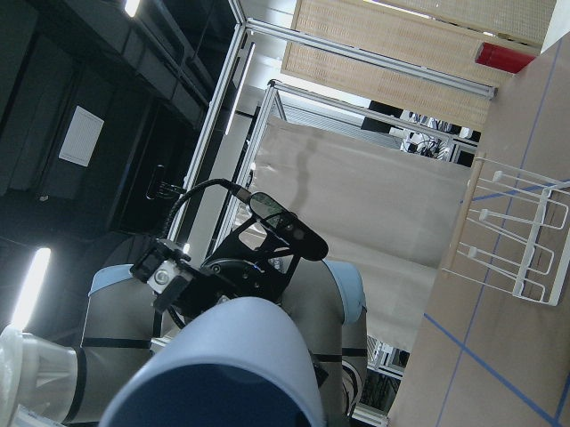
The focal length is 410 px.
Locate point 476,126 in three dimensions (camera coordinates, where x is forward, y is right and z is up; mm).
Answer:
(1888, 877, 393)

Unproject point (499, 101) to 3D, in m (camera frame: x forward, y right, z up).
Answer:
(1.336, 0.696, 0.359)

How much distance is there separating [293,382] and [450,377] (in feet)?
3.464

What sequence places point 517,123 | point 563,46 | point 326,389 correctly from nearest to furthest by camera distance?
point 326,389 < point 563,46 < point 517,123

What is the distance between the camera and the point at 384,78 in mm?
1913

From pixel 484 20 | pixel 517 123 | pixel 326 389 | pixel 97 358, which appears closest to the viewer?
pixel 326 389

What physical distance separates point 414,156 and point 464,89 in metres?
0.630

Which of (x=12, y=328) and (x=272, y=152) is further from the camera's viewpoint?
(x=272, y=152)

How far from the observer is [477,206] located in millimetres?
1226

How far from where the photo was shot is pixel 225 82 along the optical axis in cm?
148.5

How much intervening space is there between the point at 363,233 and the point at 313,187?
1.103 ft

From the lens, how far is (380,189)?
6.609ft

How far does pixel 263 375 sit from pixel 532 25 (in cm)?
216.2

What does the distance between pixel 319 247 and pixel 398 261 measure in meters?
1.678

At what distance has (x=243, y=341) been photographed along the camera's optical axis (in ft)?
0.428

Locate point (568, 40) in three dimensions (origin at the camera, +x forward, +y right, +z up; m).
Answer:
(0.970, 0.674, 0.408)

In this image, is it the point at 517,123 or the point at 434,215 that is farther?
the point at 434,215

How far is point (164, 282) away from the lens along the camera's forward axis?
33.4 cm

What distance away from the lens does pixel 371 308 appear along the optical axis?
1.945 meters

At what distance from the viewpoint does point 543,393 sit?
2.140 feet

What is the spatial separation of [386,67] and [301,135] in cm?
72.4

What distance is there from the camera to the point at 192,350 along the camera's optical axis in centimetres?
12.4

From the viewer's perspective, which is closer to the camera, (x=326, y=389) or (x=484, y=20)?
(x=326, y=389)
